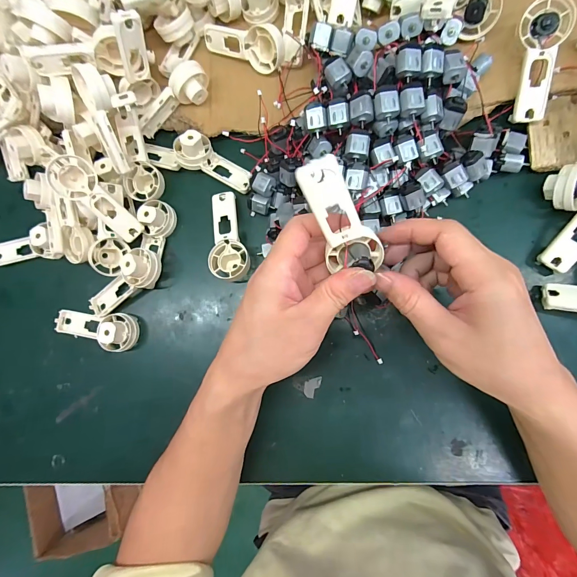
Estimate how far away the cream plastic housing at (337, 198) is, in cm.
20.9
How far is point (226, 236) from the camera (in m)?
0.325
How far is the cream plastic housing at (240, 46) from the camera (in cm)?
33.6
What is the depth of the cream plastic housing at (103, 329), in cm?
34.8
